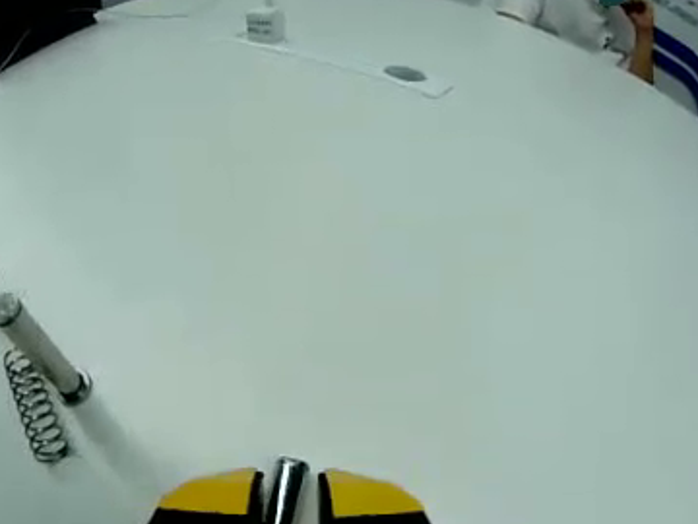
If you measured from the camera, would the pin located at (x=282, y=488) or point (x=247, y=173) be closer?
pin located at (x=282, y=488)
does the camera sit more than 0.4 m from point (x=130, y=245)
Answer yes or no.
no
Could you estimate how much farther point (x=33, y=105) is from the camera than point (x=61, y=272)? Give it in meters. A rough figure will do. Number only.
0.13
